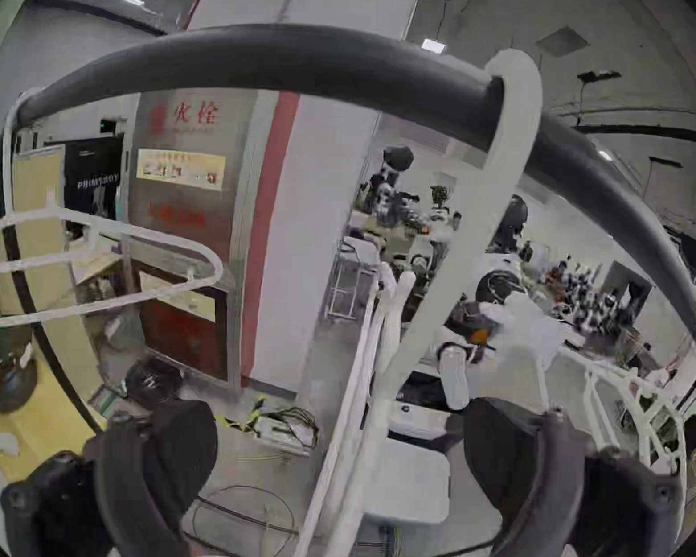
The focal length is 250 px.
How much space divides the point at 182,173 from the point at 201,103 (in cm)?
26.7

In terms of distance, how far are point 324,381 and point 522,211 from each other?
1.666m

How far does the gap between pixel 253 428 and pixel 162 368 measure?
74.8cm

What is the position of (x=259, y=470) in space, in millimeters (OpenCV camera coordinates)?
(-484, 1058, 1078)

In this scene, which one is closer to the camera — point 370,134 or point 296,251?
point 370,134

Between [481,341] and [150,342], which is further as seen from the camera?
[150,342]

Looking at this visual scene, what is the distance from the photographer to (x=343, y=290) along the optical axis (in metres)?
3.005

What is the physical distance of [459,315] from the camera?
53.9 cm

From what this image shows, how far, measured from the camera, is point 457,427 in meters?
1.230

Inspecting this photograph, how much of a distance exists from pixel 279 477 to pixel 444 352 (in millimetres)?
1132

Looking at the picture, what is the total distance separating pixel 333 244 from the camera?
1.080 meters

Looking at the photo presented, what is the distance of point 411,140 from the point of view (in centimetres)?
534.7

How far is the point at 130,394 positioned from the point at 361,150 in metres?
1.890

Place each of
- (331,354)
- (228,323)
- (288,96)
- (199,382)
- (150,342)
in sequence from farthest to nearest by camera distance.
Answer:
1. (331,354)
2. (199,382)
3. (150,342)
4. (228,323)
5. (288,96)

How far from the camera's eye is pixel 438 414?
1297 millimetres

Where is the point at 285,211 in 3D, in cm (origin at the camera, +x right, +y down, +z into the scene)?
(-26.1, -28.4, 102.6)

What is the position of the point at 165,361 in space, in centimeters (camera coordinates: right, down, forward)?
(-106.3, 47.5, 117.4)

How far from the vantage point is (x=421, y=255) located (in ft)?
8.883

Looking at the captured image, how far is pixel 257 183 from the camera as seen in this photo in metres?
0.763

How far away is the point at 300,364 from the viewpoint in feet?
4.569

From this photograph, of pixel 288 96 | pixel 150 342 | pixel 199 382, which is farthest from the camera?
pixel 199 382

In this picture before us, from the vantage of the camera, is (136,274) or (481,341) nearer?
(481,341)

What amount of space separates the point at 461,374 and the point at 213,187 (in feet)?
4.841
